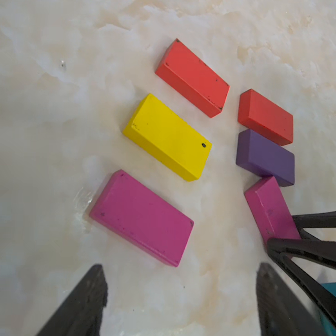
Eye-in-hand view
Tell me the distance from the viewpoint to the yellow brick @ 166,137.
180 millimeters.
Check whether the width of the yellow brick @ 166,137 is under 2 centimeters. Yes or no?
No.
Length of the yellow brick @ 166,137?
61 millimeters.
